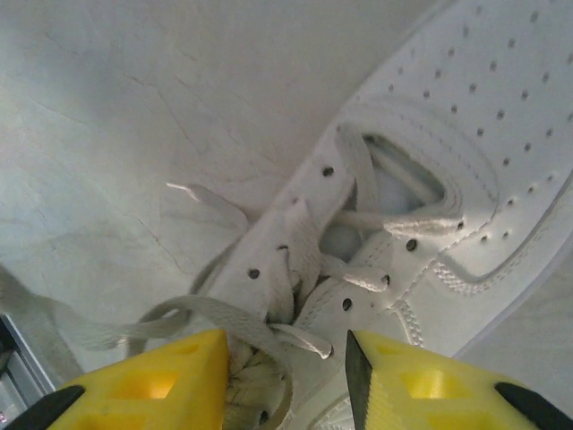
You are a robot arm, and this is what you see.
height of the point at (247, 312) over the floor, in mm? approximately 92 millimeters
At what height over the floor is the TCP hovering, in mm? approximately 93 millimeters
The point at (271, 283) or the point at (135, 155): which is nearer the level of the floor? the point at (135, 155)
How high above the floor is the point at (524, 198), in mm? approximately 55 millimeters
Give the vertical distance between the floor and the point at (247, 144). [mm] approximately 0 millimeters
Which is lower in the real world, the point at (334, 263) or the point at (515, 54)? the point at (515, 54)
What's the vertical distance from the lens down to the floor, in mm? approximately 175 millimeters
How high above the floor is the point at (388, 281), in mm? approximately 69 millimeters
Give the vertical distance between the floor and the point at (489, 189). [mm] approximately 63 millimeters
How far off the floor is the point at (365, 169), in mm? approximately 74 millimeters
